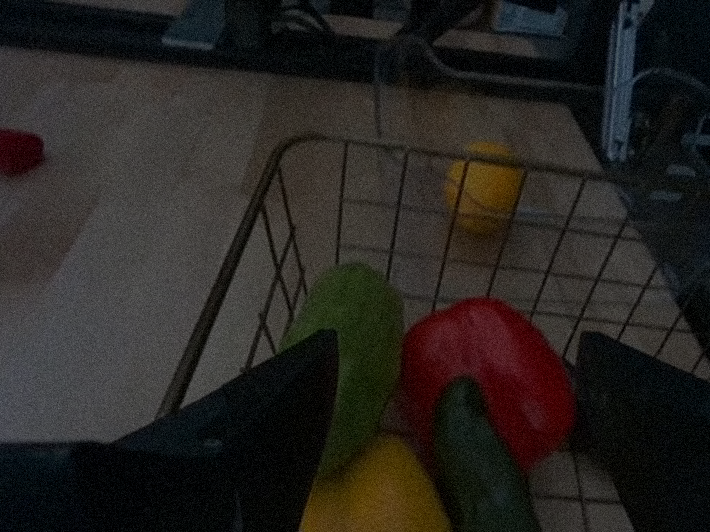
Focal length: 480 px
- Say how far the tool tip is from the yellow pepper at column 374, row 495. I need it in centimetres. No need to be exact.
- 7 cm
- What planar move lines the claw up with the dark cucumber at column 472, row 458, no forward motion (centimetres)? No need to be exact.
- Right by 1 cm, then down by 6 cm
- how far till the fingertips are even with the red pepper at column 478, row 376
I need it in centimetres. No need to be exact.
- 8 cm
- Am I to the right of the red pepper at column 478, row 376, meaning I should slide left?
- No
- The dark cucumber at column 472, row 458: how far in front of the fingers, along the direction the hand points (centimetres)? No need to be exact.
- 4 cm
